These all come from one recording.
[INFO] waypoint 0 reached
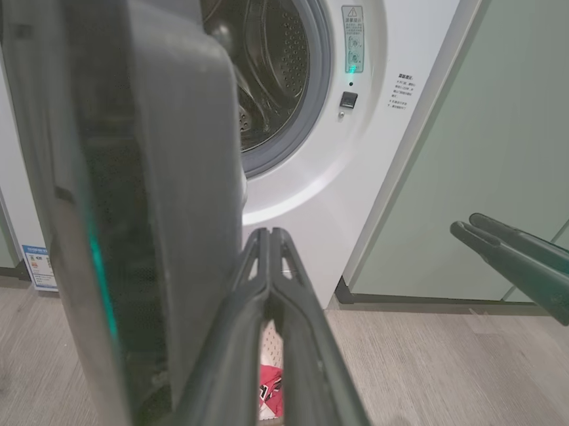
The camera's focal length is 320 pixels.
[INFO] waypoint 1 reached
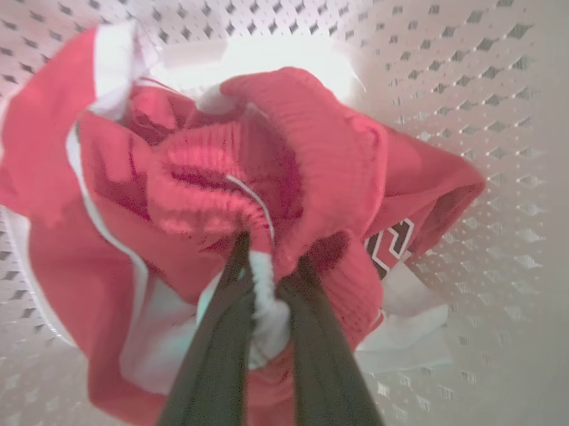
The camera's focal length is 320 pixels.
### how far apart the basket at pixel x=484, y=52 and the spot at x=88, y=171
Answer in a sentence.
The straight-line distance between the basket at pixel x=484, y=52 and the spot at x=88, y=171 is 18.0 centimeters.

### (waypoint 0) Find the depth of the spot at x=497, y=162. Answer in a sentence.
The spot at x=497, y=162 lies at roughly 54.4 centimeters from the camera.

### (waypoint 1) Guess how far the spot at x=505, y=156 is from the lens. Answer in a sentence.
The z-distance from the camera to the spot at x=505, y=156 is 14.2 centimeters.

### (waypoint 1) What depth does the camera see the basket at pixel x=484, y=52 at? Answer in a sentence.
The depth of the basket at pixel x=484, y=52 is 13.0 centimeters.

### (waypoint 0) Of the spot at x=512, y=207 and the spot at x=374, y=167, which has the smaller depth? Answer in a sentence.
Out of the spot at x=512, y=207 and the spot at x=374, y=167, closest to the camera is the spot at x=374, y=167.

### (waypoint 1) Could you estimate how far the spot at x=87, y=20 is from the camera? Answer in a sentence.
From the lens, the spot at x=87, y=20 is about 13.9 centimeters away.

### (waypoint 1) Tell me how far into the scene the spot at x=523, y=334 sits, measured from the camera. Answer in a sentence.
From the lens, the spot at x=523, y=334 is about 14.4 centimeters away.

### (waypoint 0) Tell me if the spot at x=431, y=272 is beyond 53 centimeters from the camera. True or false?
true

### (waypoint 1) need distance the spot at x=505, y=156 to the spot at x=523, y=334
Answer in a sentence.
Going straight from the spot at x=505, y=156 to the spot at x=523, y=334 covers 8.0 centimeters.

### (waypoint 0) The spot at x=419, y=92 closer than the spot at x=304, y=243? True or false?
true

